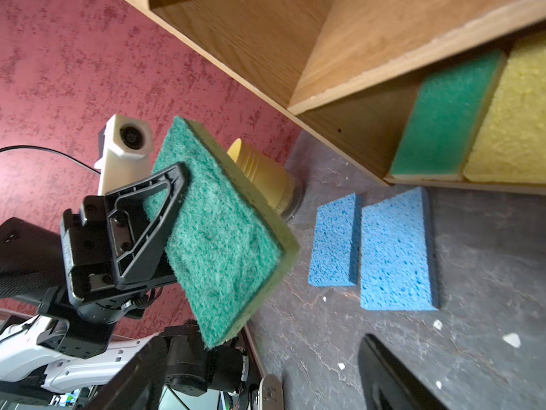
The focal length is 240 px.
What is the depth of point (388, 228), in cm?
28.6
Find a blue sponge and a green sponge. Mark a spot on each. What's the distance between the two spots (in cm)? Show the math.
Blue sponge: pixel (399, 282), depth ≈ 25.0 cm
Green sponge: pixel (232, 246), depth ≈ 12.1 cm
Difference in the image plane ≈ 16.6 cm
Depth difference = 25.0 - 12.1 = 12.9 cm
Total distance = √(difference in the image plane² + depth difference²) = √(16.6² + 12.9²) = 21.0 cm
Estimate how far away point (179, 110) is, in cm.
59.2
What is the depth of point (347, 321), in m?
0.300
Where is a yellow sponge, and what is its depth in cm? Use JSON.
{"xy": [543, 136], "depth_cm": 17.5}
